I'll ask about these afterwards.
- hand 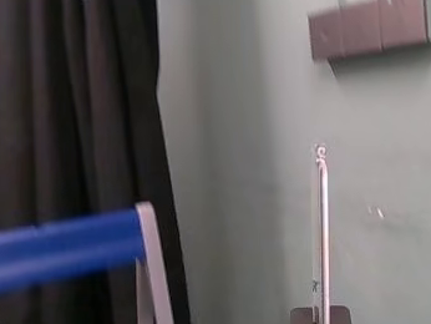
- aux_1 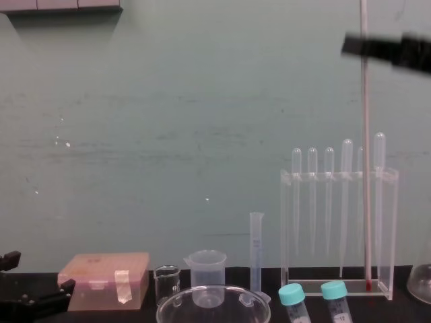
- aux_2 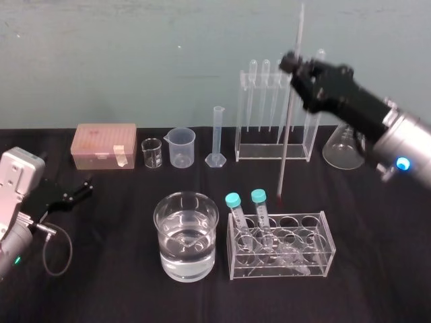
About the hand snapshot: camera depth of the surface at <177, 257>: 1.127 m
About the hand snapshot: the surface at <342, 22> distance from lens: 0.836 m
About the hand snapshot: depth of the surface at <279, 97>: 1.087 m
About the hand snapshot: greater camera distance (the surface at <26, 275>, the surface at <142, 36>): the surface at <142, 36>
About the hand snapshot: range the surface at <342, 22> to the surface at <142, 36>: 0.447 m
